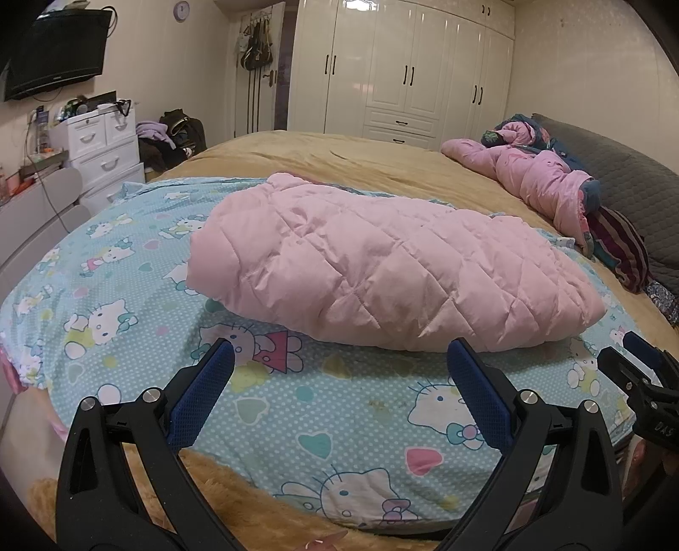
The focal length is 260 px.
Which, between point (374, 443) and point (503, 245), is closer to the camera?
point (374, 443)

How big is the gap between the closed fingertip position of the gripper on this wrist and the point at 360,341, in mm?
101

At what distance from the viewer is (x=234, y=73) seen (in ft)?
8.01

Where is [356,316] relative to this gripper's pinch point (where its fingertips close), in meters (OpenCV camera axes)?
(0.014, 0.004, 0.082)

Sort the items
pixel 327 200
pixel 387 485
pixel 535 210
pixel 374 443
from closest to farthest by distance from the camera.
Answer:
pixel 387 485 → pixel 374 443 → pixel 327 200 → pixel 535 210

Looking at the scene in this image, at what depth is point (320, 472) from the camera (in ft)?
0.52

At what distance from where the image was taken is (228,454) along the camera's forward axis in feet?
0.52

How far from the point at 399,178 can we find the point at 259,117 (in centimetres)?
265.3

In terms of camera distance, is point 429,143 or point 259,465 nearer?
point 259,465

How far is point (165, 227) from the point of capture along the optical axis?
1.402 feet

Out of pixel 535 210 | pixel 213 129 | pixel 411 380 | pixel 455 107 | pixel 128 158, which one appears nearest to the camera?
pixel 411 380

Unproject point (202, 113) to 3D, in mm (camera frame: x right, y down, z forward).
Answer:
(-1552, -1768, 2270)

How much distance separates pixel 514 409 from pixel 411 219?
10.22 inches

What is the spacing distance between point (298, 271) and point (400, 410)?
0.16 meters

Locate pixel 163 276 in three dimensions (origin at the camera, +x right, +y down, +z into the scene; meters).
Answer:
(-0.256, 0.011, 0.318)

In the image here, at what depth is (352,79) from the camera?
212.1cm

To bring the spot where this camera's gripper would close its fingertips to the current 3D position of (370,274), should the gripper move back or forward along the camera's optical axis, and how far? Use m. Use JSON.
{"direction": "forward", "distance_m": 0.089}

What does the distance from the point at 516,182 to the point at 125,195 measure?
5.105 feet

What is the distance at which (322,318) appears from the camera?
0.694ft

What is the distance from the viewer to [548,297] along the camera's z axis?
0.23m

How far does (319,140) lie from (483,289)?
1431 mm

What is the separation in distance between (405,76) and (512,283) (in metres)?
2.73

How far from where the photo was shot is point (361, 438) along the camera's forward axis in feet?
0.62

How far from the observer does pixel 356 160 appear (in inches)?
39.42

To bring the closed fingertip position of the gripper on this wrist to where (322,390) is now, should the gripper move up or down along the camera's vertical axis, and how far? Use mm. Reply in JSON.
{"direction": "down", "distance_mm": 77}

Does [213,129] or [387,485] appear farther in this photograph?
[213,129]

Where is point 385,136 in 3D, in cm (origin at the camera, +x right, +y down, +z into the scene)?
(48.2, -140.2, 247.9)
